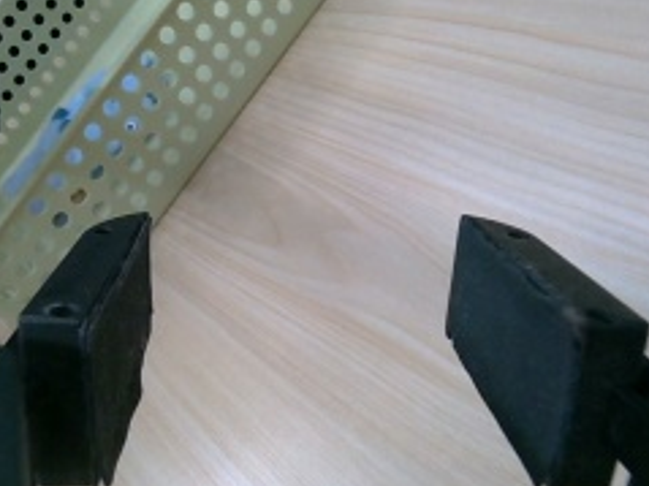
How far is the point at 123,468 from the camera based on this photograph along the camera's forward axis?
0.874 ft

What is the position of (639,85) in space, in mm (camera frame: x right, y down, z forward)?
(115, -59, 232)

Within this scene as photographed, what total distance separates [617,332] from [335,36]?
282mm

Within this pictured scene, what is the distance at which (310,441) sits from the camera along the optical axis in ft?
0.761

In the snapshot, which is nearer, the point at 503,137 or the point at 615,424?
the point at 615,424

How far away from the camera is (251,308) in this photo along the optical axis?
0.272 m

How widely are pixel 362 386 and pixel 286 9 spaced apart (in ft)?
0.691

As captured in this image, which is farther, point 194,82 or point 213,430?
point 194,82

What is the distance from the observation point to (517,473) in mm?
197

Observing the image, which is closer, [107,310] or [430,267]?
[107,310]

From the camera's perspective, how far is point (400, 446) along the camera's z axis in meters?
0.216

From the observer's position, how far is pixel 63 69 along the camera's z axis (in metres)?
0.433

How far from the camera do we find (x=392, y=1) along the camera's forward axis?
0.315m

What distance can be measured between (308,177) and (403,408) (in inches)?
4.70

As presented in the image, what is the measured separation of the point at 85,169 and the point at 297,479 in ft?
0.561

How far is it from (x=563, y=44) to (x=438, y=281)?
0.369ft

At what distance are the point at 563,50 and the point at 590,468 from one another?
215 mm

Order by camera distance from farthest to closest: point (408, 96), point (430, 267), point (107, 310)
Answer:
1. point (408, 96)
2. point (430, 267)
3. point (107, 310)

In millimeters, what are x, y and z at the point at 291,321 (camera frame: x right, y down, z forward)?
(-15, 34, 258)

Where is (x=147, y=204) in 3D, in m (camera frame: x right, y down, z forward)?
(-0.097, -0.021, 0.314)

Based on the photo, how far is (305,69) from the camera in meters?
0.325

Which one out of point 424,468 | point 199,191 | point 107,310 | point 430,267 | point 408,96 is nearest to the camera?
point 107,310

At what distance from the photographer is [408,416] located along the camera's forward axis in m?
0.219
